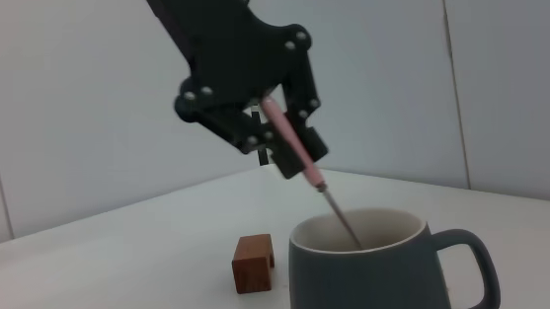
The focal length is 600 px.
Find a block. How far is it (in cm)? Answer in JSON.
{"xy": [252, 263], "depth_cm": 50.6}
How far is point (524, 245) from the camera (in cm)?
52.0
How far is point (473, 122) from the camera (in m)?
0.690
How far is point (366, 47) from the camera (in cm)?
80.5
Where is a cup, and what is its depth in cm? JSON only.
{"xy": [377, 299], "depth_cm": 31.7}
